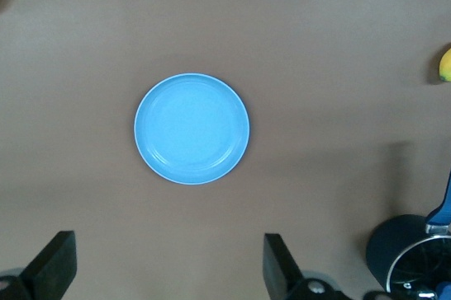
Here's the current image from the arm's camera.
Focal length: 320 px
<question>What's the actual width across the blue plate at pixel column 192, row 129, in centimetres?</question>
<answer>20.2</answer>
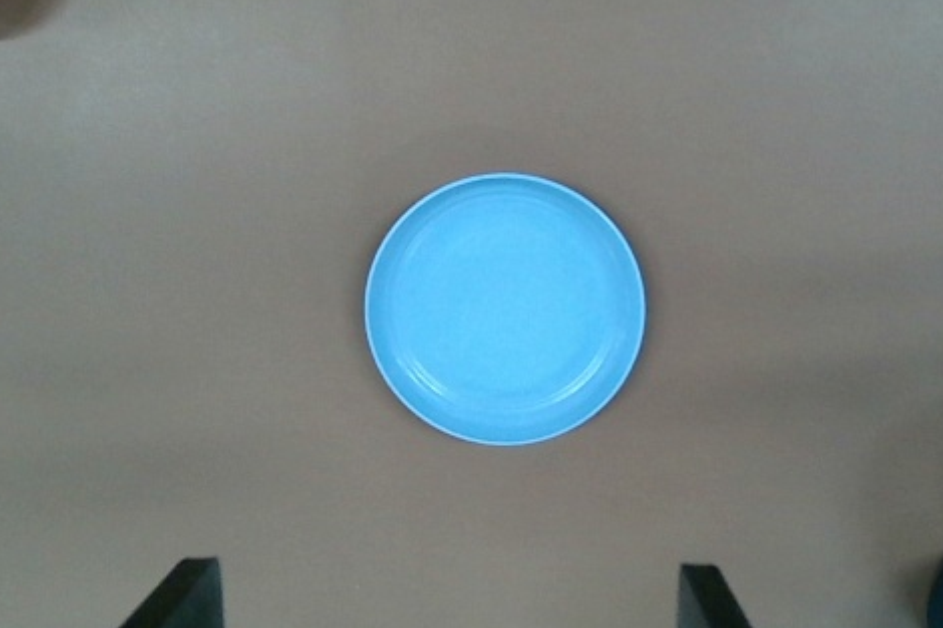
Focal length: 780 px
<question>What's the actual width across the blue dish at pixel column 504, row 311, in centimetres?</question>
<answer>20.0</answer>
